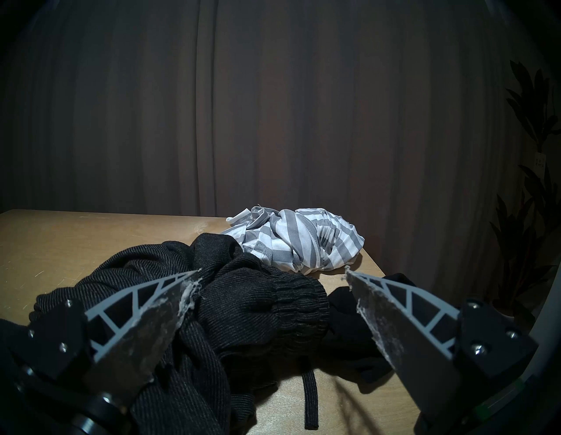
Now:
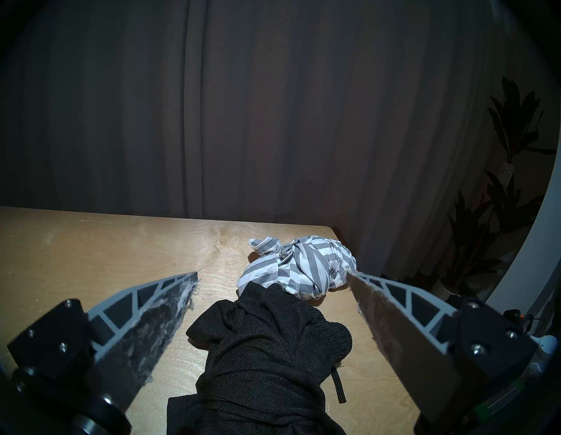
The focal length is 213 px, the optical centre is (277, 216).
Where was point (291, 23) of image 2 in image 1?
[291, 42]
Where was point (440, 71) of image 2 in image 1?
[449, 67]
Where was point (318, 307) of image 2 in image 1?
hidden
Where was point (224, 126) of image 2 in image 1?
[236, 144]
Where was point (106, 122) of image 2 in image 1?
[127, 146]
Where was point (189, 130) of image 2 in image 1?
[202, 150]
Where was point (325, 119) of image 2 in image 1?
[336, 129]
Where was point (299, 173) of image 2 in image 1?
[315, 187]
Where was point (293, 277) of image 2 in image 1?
[264, 240]
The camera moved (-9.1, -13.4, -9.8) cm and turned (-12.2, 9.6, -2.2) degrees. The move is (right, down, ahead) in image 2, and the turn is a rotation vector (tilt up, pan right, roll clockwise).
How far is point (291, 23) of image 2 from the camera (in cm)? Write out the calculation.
Match in image 1: (291, 42)
Lens distortion: too large to triangulate
Depth by eye ≈ 78.0 cm
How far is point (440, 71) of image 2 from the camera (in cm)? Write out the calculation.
Match in image 1: (449, 67)
Lens distortion: too large to triangulate
Depth by eye ≈ 90.3 cm
